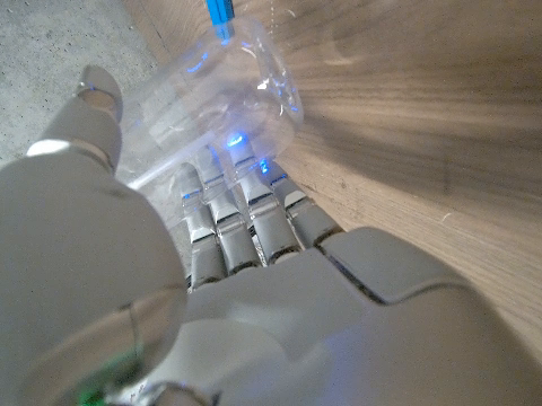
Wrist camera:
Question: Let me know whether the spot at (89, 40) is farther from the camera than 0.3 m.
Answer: Yes

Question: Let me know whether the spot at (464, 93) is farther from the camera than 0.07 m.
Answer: Yes

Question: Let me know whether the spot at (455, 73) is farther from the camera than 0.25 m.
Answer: No

